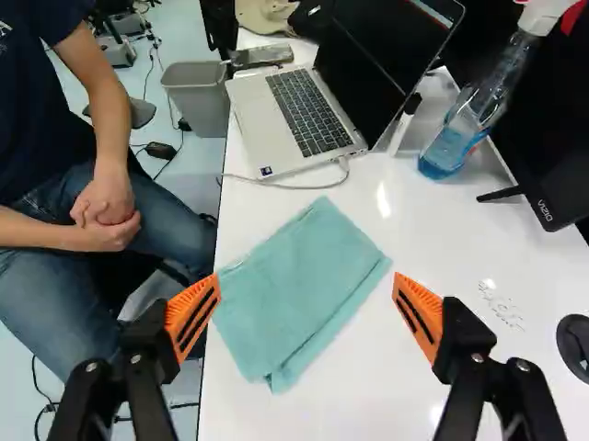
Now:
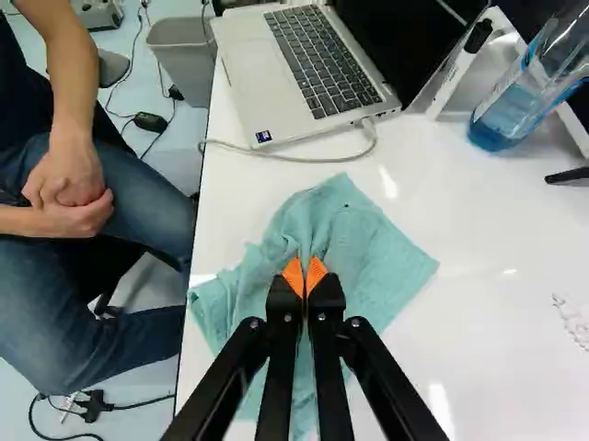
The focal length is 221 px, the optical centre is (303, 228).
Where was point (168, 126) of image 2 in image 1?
[177, 154]
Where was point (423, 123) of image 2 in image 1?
[385, 159]
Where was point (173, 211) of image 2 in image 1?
[189, 230]
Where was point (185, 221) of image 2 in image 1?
[199, 238]
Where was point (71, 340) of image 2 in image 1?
[98, 338]
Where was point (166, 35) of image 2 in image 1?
[178, 77]
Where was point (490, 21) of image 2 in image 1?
[419, 94]
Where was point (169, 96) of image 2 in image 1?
[178, 127]
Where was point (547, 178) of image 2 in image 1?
[478, 198]
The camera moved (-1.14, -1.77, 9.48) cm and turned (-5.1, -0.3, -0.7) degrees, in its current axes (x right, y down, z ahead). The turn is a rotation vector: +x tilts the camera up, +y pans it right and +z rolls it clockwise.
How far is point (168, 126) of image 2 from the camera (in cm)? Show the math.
Match in image 1: (177, 154)
Lens distortion: small
Without the rotation = (177, 154) rotated by (5.1, 0.3, 0.7) degrees = (175, 130)
Shift in x = 175 - 168 = 7 px, too small to triangulate
Depth: about 134.6 cm
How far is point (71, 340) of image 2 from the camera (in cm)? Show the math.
Match in image 1: (98, 338)
Lens distortion: too large to triangulate
Depth: about 41.2 cm
